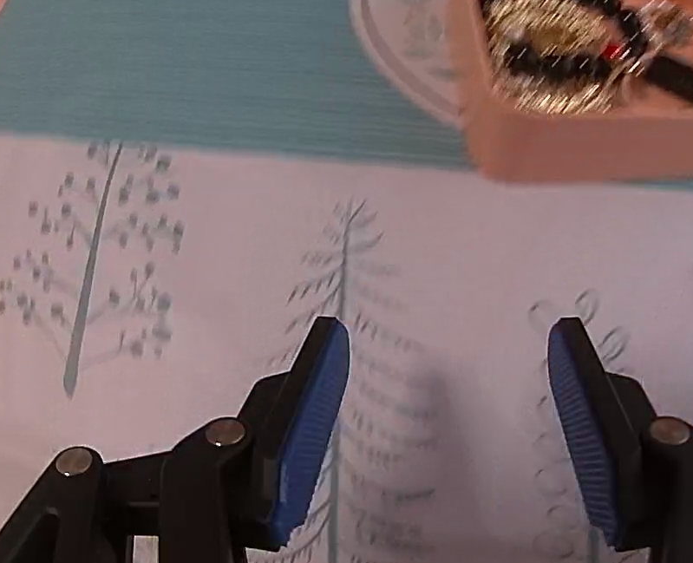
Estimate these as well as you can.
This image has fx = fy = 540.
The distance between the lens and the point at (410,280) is 7 in.
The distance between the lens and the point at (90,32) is 10 in.
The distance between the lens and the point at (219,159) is 8 in.
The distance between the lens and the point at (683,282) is 7 in.
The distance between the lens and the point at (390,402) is 7 in.
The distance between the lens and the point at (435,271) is 8 in.
